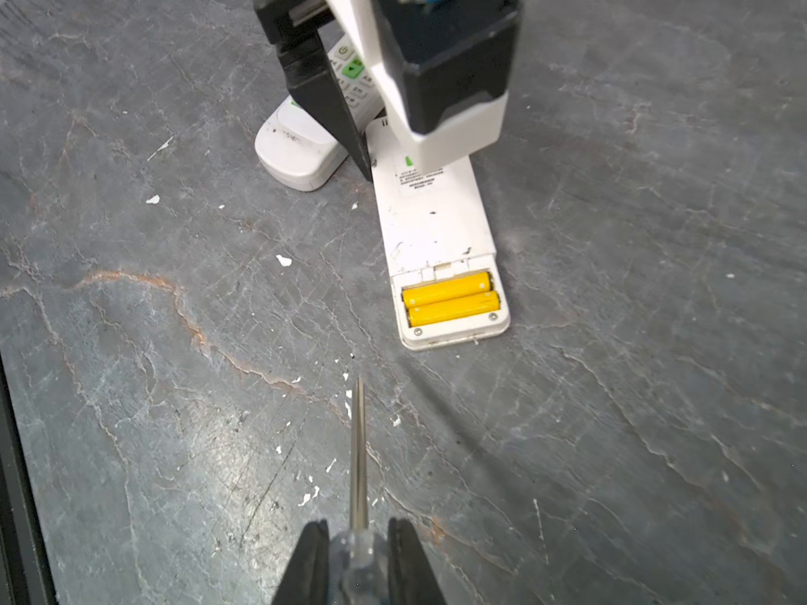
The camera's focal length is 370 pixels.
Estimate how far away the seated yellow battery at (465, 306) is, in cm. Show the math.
True size ≈ 4.4 cm
Edges: (409, 318), (499, 299)
Size in pixels = √((499 − 409)² + (318 − 299)²) = 92 px
Depth = focal length × true size ÷ size in pixels = 370 × 4.4 ÷ 92 = 17.7 cm
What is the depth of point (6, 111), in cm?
33.5
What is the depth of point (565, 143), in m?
0.215
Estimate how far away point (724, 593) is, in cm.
14.1
